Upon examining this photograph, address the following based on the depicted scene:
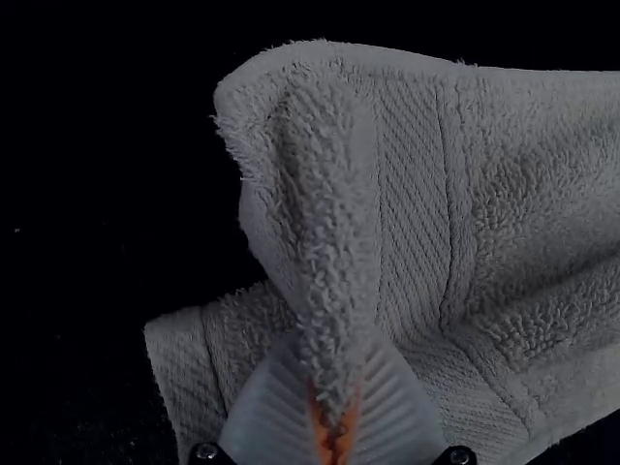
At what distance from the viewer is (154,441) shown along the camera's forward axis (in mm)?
135

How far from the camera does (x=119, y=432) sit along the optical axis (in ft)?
0.439

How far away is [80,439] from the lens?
0.432 feet

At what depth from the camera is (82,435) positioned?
132 millimetres
